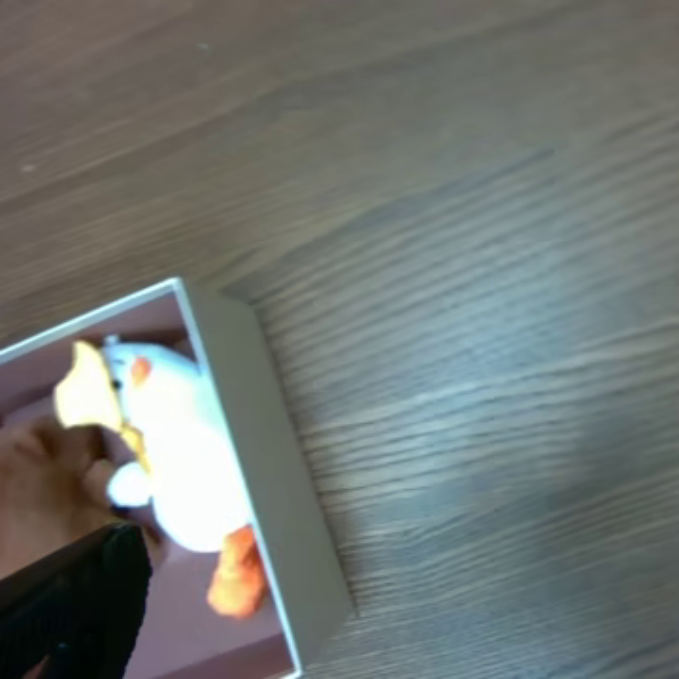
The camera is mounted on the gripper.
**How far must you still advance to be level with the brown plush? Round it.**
about 0.18 m

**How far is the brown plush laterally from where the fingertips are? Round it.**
left by 0.21 m

